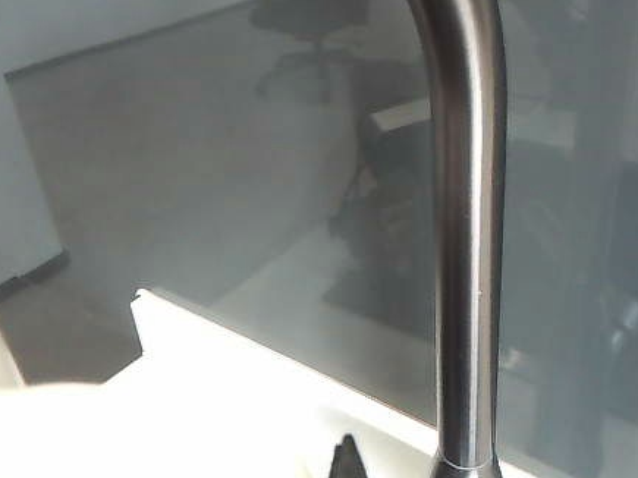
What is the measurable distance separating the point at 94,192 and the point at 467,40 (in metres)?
0.428

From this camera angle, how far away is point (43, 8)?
1.558 ft

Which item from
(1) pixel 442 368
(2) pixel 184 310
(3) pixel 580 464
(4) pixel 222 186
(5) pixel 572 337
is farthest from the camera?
(2) pixel 184 310

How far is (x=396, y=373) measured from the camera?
1.332ft

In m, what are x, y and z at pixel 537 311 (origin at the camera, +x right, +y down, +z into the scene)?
(0.105, 0.035, 0.314)

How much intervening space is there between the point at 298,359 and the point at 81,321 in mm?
307

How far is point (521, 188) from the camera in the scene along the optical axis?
286 millimetres

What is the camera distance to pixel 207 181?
44.0 centimetres

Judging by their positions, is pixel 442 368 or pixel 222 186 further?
pixel 222 186

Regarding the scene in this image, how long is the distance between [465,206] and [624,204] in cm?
8.6

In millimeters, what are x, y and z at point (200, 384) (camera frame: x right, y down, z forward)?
(-94, 116, 550)

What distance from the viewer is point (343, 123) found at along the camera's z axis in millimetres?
338

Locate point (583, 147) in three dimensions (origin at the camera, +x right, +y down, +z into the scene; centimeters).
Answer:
(10.5, -3.7, 25.8)

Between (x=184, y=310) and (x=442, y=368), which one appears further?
(x=184, y=310)

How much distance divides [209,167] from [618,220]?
0.847ft

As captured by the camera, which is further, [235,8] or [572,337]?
[235,8]

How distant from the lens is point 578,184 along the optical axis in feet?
0.877

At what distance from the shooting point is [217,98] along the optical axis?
395 mm

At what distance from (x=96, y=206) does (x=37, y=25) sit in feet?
0.468

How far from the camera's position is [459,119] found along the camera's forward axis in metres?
0.196

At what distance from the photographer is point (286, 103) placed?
0.359 m

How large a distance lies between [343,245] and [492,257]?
6.35 inches

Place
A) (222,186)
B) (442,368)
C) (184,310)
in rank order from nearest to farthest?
(442,368), (222,186), (184,310)
